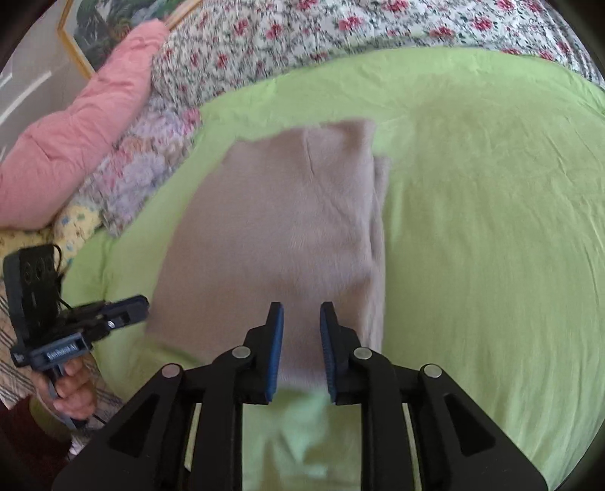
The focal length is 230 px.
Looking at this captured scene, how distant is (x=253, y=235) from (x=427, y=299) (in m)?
0.14

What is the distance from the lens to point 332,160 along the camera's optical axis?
20.7cm

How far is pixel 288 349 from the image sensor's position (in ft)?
0.45

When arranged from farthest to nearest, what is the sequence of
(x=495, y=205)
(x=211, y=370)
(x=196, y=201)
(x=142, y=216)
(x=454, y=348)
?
(x=142, y=216) > (x=196, y=201) > (x=495, y=205) > (x=454, y=348) > (x=211, y=370)

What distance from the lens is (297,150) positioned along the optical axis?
0.23 metres

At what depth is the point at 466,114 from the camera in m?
0.22

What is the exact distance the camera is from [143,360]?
19.3 cm

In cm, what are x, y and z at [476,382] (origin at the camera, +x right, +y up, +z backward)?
(9.9, -7.5, -8.5)

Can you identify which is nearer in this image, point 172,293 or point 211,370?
point 211,370

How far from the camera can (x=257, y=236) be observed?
19.0 centimetres

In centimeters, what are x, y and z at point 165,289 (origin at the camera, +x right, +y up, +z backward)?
(-13.5, -4.0, -20.3)

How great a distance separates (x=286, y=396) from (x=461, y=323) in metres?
0.12

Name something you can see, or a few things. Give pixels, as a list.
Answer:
- floral quilt [302,34]
- pink pillow [83,125]

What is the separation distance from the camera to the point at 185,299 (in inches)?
7.27

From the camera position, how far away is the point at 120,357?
21.1 cm

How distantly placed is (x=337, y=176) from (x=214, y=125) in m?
0.49

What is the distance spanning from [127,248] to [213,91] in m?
0.48
